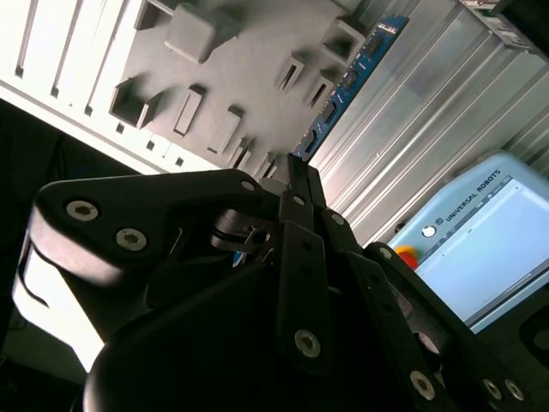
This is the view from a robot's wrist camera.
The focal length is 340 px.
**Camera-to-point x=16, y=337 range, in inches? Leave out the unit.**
70.1

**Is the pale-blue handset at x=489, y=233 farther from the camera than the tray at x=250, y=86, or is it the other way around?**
pale-blue handset

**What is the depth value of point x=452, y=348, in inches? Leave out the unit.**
3.8

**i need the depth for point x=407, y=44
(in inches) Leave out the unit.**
13.6

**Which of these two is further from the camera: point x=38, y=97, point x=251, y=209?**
point x=38, y=97

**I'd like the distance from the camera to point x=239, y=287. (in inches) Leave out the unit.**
3.2

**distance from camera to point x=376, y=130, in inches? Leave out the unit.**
15.5

